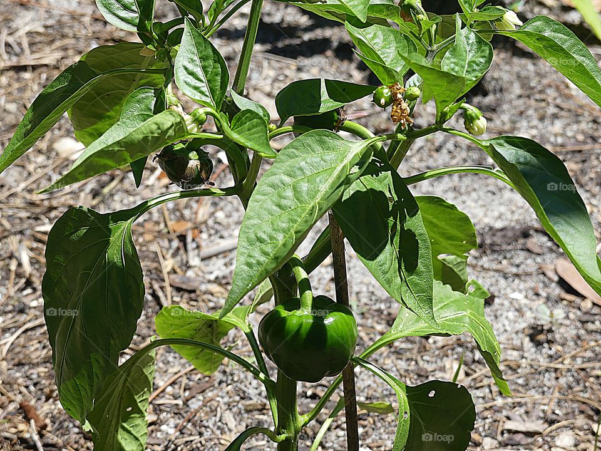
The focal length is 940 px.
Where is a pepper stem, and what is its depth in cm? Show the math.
Location: (302, 284)
Edges: (295, 254), (309, 312)
Apparent span = √((309 - 295)² + (312 - 254)²) = 60 px
True span ≈ 3.8 cm
Depth = focal length × true span / apparent span = 940 × 3.8 / 60 = 59.5 cm
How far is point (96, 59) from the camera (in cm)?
63.8
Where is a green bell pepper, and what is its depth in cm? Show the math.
Location: (308, 336)
Edges: (258, 331), (356, 341)
Apparent span = √((356 - 258)² + (341 - 331)²) = 99 px
True span ≈ 6.2 cm
Depth = focal length × true span / apparent span = 940 × 6.2 / 99 = 58.9 cm
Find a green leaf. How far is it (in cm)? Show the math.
Location: (89, 300)
Edges: (79, 421), (96, 212)
Apparent span = √((96 - 79)² + (421 - 212)²) = 210 px
True span ≈ 13.1 cm
Depth = focal length × true span / apparent span = 940 × 13.1 / 210 = 58.6 cm
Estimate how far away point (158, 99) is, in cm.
55.4
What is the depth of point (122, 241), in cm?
58.7
